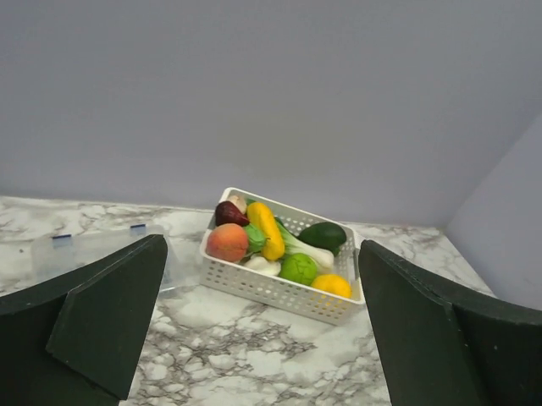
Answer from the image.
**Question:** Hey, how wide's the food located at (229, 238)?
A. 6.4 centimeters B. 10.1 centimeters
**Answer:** A

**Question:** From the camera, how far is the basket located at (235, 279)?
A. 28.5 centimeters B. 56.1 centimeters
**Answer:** B

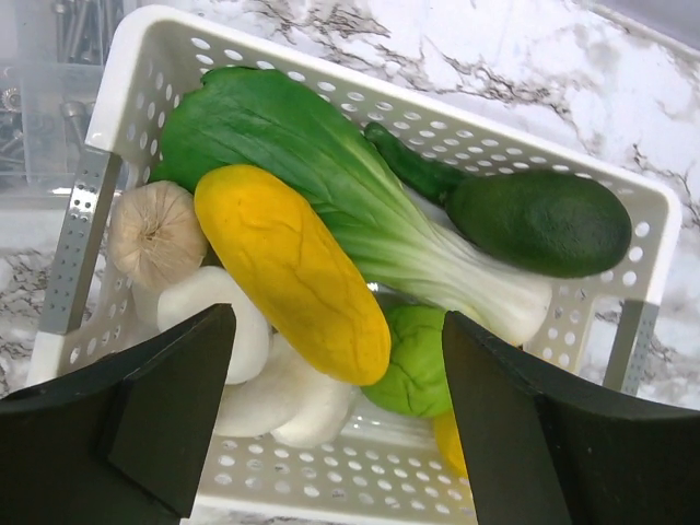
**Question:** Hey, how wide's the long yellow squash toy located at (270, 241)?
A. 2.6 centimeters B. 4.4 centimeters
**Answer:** B

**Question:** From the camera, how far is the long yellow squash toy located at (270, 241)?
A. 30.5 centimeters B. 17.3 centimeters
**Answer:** B

